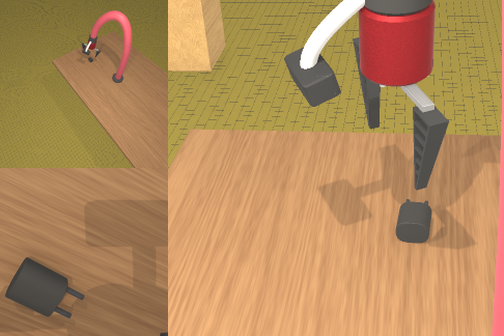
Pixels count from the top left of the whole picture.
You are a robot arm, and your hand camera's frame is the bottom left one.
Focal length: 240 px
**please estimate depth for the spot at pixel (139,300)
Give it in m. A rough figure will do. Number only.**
0.21

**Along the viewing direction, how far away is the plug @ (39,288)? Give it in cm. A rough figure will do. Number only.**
17

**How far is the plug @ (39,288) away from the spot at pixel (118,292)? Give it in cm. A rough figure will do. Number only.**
7

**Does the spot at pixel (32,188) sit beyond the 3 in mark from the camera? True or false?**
True

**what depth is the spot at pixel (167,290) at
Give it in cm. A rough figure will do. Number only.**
21

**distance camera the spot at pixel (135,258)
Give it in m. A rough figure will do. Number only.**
0.20

